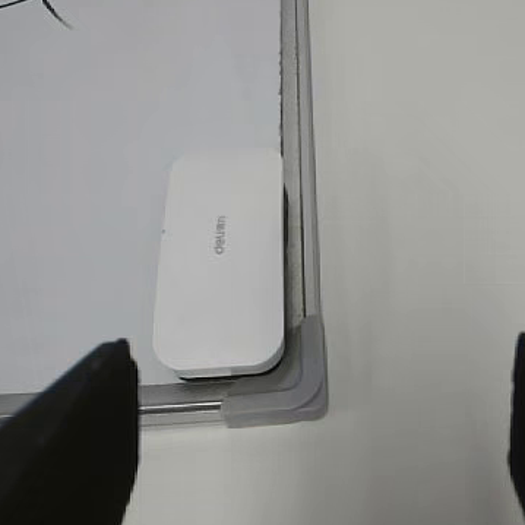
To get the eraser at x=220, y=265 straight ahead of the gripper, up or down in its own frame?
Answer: Down
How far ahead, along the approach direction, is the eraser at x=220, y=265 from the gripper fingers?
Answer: 0.215 m
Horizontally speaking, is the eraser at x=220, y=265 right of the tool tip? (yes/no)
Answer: No
